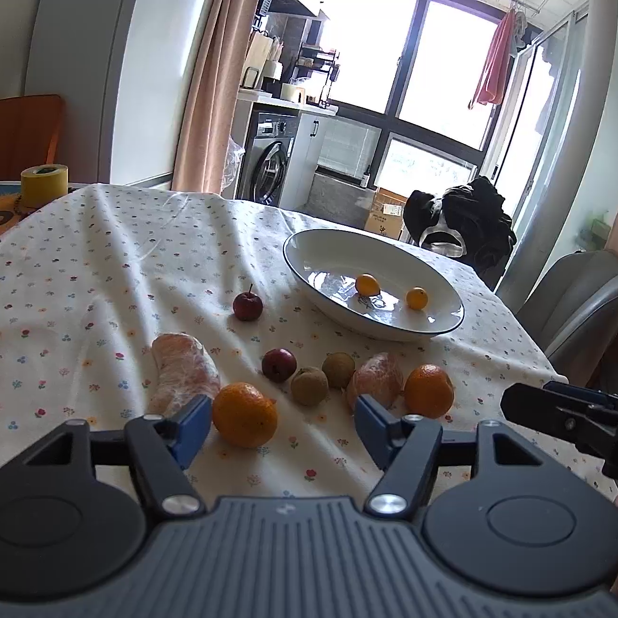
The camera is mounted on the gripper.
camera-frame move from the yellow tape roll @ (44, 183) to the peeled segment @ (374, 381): 414 mm to the right, 240 mm down and 158 mm back
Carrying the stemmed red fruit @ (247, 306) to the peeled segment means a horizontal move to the right in the frame.
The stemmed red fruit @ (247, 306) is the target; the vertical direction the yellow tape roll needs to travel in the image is down.
